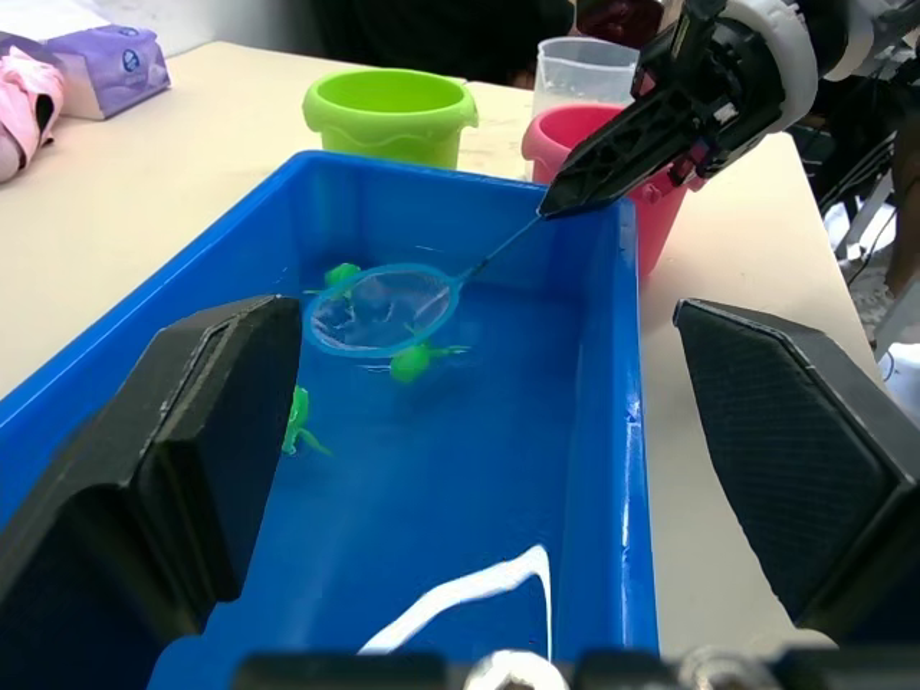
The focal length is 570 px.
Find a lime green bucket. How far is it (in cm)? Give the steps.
Position in the image: (407, 115)
Endpoints: (303, 100), (474, 126)
Apparent span = √((474 - 303)² + (126 - 100)²) = 173 px
Physical span ≈ 11.0 cm
Depth = focal length · physical span / apparent span = 570 · 11.0 / 173 = 36.2 cm
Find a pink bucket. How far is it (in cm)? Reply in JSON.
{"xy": [653, 204], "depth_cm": 27.1}
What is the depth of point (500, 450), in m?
0.234
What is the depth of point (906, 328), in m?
1.251
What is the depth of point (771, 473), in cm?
7.2
